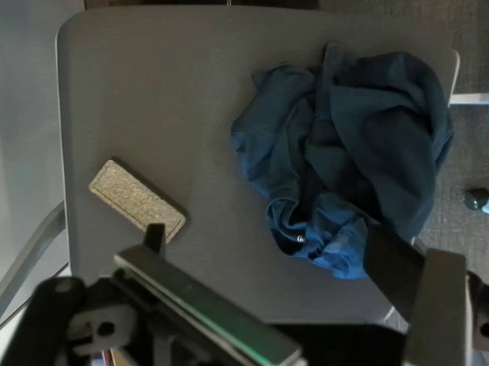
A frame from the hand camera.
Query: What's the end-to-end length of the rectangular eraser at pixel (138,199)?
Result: 130 millimetres, roughly.
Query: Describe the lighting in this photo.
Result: The lighting is dim, with the dark cloth and the gripper partly in shadow.
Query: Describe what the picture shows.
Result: A gripper is above a grey surface holding a bunched-up dark blue cloth and a small tan rectangular block.
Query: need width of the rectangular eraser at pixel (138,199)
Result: That'd be about 55 millimetres.
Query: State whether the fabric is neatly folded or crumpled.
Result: The fabric is crumpled in a loose heap.
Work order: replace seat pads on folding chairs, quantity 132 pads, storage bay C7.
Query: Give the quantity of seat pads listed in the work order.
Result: 132 pads
